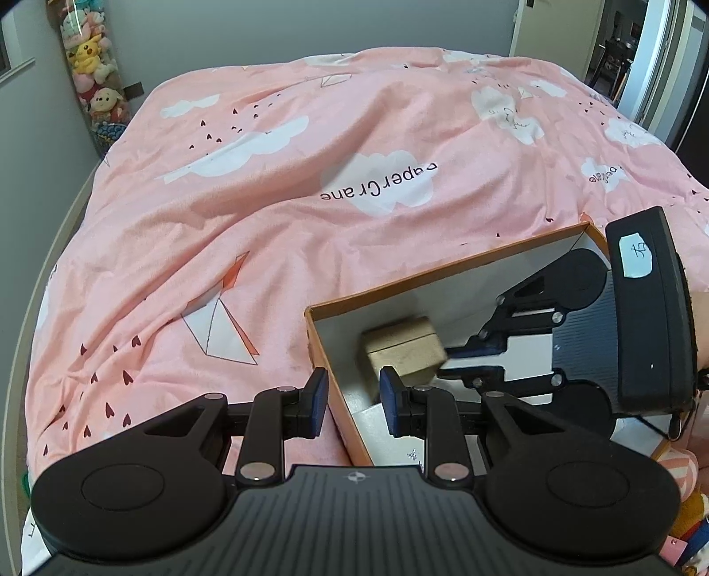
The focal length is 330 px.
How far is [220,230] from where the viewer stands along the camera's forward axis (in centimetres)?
35.2

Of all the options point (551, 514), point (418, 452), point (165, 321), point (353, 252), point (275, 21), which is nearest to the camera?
point (551, 514)

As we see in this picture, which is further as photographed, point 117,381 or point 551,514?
point 117,381

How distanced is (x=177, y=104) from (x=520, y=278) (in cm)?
77.7

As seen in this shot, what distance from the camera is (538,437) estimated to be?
65 millimetres

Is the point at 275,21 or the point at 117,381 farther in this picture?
the point at 275,21

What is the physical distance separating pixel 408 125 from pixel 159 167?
0.426 meters

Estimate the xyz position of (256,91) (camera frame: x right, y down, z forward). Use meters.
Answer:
(-0.214, -0.446, 0.595)

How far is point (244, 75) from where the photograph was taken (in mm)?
690

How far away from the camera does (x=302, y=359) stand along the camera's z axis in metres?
0.286

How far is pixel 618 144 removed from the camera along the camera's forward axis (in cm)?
60.1

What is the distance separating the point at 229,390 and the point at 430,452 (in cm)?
22.5

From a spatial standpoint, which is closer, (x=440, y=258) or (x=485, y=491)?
(x=485, y=491)

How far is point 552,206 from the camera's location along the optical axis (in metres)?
0.443

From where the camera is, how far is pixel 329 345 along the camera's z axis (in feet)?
0.805

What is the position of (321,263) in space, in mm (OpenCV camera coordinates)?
(-36, -36, 358)

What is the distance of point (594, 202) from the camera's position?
1.589ft

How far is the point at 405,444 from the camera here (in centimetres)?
24.1

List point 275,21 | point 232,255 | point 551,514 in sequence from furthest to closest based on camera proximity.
point 275,21
point 232,255
point 551,514

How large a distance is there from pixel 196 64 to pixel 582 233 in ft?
6.376

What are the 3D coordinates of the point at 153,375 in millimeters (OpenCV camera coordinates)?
(-181, 70, 252)

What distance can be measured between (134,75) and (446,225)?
1975 millimetres

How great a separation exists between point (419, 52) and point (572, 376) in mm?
1054
